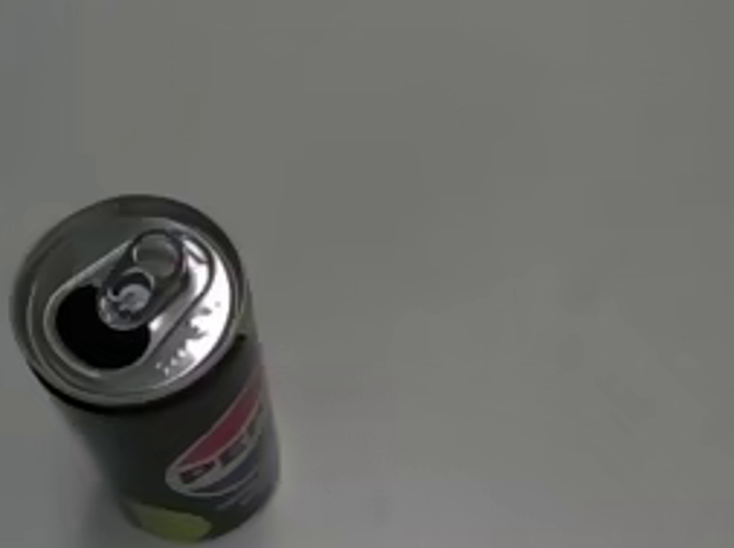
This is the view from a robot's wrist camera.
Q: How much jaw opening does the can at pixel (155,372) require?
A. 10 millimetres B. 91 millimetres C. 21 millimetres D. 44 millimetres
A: D.
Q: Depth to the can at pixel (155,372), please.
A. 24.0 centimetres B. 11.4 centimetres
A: A.
